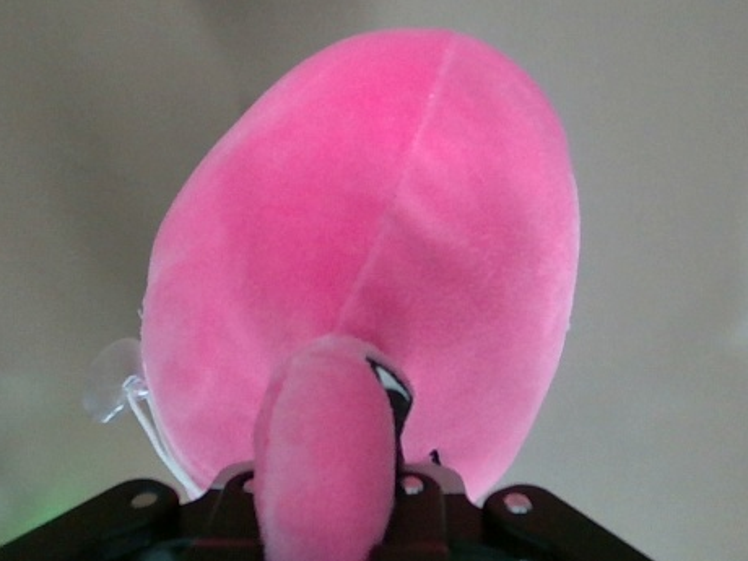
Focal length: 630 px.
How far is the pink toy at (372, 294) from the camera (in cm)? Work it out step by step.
Real size ≈ 15.1 cm
Edge pixels: (184, 467), (558, 125)
Size in the image = √((558 - 184)² + (467 - 125)²) = 507 px
Distance from the camera = focal length × real size / size in the image = 630 × 15.1 / 507 = 18.8 cm
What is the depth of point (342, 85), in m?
0.196
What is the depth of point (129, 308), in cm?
57.9
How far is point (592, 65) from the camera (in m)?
0.461
